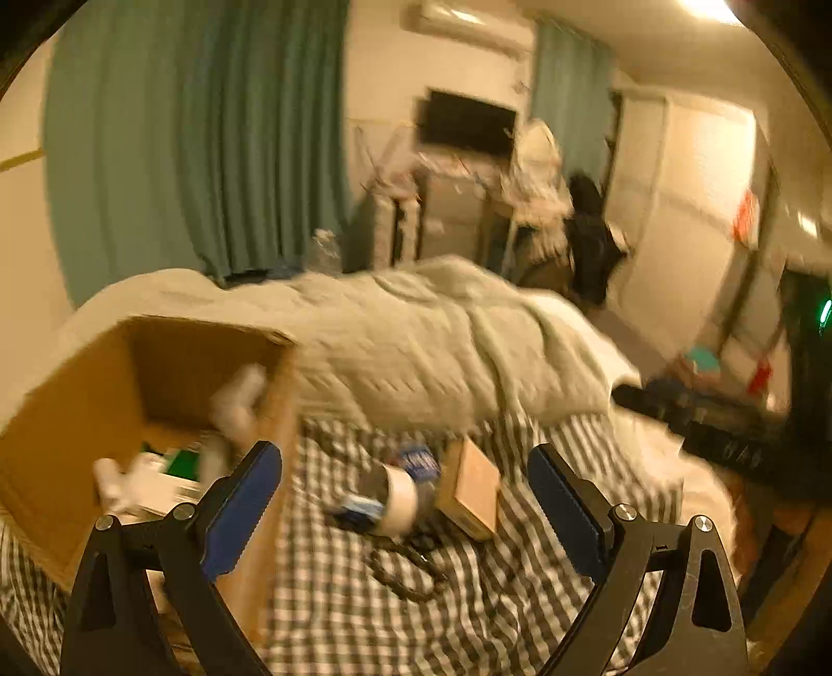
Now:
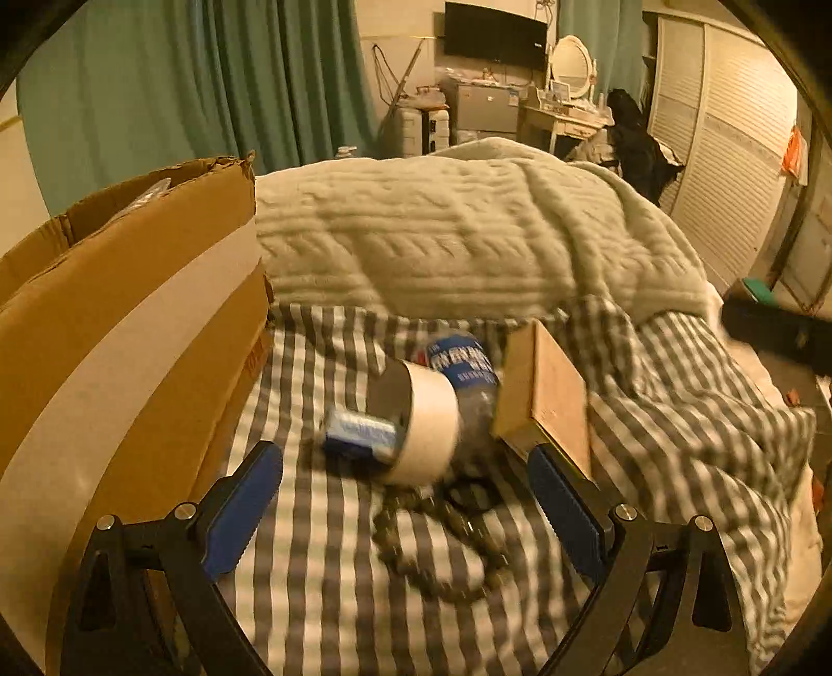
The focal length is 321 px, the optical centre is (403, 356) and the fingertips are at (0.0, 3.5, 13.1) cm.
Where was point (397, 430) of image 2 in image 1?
[382, 505]
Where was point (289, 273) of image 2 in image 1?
[306, 397]
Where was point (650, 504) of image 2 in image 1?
[530, 546]
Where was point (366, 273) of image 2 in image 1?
[356, 401]
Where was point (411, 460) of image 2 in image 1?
[388, 522]
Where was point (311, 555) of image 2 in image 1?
[334, 573]
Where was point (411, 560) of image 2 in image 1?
[390, 576]
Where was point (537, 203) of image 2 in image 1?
[476, 346]
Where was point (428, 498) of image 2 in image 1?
[398, 544]
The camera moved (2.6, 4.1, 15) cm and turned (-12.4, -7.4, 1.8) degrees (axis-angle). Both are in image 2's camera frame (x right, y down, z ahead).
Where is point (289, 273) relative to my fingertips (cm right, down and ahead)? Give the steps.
In image 1: (306, 397)
Lens distortion: small
Corrected for the turn = (306, 397) rotated by (12.4, 7.4, -1.8) degrees = (350, 329)
Shift in x = 350 - 289 = 61 px
Pixels from centre = 350 - 403 = -53 px
Depth = (focal length * move right - pixels from centre * move ahead) / shift = (321 * 2.6 - (-53) * 15) / 61 = (834.6 - (-795)) / 61 = 1629.6 / 61 = 26.7 cm
Right of the camera ~ -10.2 cm
Down from the camera ~ -7.4 cm
Offset = (right, down, depth) - fingertips = (-10.2, -7.4, 26.7) - (0.0, 3.5, 13.1) = (-10.2, -10.9, 13.6) cm
Would the fingertips close on that exact spot? no
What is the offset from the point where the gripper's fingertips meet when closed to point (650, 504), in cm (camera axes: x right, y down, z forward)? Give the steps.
In image 1: (530, 546)
Lens distortion: too large to triangulate
Depth ~ 14.5 cm
Right of the camera ~ 16.1 cm
Down from the camera ~ 9.6 cm
Offset = (right, down, depth) - fingertips = (16.1, 9.6, 14.5) - (0.0, 3.5, 13.1) = (16.1, 6.1, 1.4) cm
Would the fingertips close on that exact spot? no
